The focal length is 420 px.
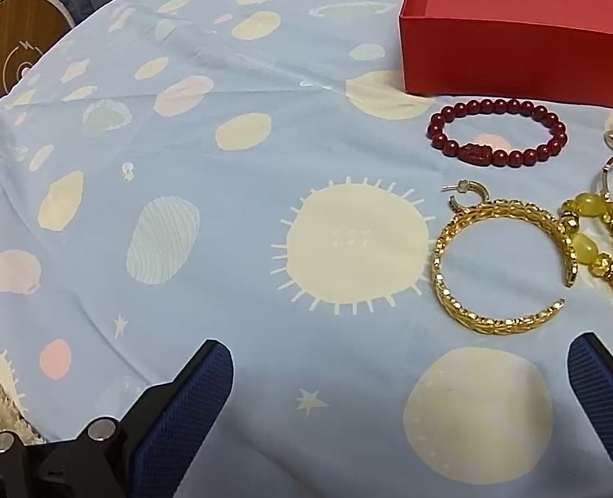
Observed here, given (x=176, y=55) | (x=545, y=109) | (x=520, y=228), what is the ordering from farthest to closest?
(x=176, y=55) → (x=545, y=109) → (x=520, y=228)

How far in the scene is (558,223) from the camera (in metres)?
0.15

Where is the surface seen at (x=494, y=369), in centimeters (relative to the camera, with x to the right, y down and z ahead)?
(6.2, 4.2, 12.6)

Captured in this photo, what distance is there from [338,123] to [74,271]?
0.541 feet

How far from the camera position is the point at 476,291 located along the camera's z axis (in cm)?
14.4

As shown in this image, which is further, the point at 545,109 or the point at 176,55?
the point at 176,55

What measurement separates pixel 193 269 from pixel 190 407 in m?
0.09

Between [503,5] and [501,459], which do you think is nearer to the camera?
[501,459]

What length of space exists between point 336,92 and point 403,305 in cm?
14.1

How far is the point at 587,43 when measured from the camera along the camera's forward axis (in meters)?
0.15

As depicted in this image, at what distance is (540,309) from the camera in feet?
0.44

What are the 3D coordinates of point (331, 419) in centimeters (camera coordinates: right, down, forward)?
(0.6, 5.7, 13.2)

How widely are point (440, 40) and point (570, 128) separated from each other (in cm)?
8.3

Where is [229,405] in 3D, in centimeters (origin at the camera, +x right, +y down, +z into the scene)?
(-3.0, 5.7, 14.3)

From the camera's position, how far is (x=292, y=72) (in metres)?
0.26

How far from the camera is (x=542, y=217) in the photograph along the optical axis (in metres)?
0.15

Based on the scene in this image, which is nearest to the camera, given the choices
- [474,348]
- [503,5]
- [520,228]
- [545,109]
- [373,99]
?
[474,348]

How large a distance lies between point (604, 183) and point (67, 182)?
316mm

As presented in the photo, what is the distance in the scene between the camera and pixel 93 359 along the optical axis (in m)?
0.17

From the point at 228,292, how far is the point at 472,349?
0.10 m

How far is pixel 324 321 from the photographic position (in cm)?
15.3

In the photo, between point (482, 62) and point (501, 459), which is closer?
point (501, 459)

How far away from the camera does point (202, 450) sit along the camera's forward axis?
0.448ft
